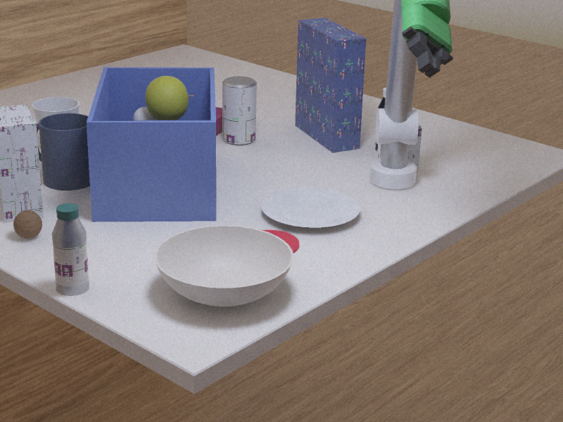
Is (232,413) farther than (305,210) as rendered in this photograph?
Yes

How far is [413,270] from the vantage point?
137.41 inches

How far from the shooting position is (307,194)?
1756mm

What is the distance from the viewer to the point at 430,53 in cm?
144.9

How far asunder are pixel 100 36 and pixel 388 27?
431.3 centimetres

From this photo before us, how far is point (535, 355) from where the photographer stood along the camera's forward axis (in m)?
3.02

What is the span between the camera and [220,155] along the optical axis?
6.365ft

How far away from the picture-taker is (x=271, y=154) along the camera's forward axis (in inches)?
76.89

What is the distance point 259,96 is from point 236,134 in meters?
0.32

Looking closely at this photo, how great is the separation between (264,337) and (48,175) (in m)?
0.61

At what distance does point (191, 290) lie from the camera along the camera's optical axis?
136.4 cm

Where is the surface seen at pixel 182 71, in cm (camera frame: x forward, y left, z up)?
(186.7, 18.0, 25.4)

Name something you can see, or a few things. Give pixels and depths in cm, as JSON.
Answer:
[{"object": "bowl", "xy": [224, 264], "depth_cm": 151.1}, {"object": "can", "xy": [239, 110], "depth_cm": 195.8}]

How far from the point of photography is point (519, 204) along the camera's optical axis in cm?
182.9

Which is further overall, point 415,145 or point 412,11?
point 415,145

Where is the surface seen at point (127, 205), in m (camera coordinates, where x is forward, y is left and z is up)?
(1.651, 0.248, 0.010)

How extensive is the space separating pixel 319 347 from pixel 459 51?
3.43 meters

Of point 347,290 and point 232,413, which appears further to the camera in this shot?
point 232,413
